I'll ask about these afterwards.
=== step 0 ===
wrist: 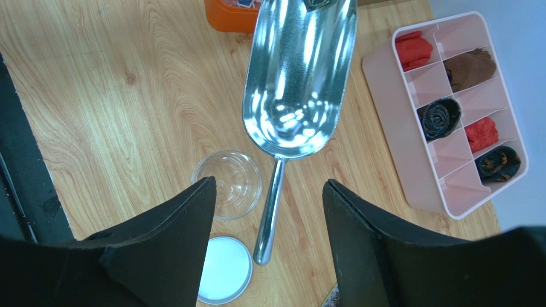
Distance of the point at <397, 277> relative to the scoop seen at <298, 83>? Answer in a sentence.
The actual distance between the scoop seen at <298, 83> and the point at <397, 277> is close to 11.5 cm.

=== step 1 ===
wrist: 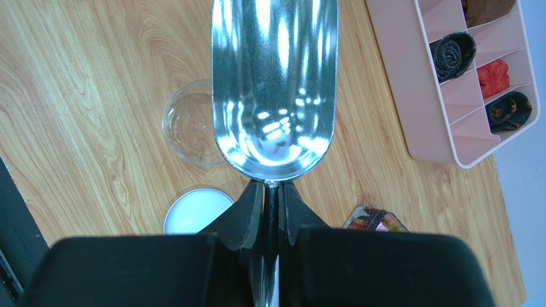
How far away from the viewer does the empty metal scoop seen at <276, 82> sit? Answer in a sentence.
The distance between the camera and the empty metal scoop seen at <276, 82> comes out to 11.2 cm.

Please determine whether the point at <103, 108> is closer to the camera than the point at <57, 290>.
no

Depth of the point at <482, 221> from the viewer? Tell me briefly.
The depth of the point at <482, 221> is 53.5 cm.

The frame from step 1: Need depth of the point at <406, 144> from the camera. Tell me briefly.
The point at <406, 144> is at a depth of 44.9 cm.

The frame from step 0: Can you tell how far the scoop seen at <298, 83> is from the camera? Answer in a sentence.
Relative to the camera, the scoop seen at <298, 83> sits at a depth of 15.4 cm.

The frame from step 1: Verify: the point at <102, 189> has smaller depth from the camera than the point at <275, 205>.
no

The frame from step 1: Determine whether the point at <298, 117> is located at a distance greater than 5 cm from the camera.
yes

